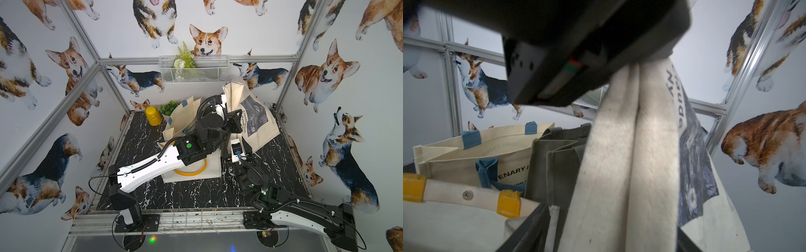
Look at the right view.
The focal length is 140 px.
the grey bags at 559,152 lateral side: left
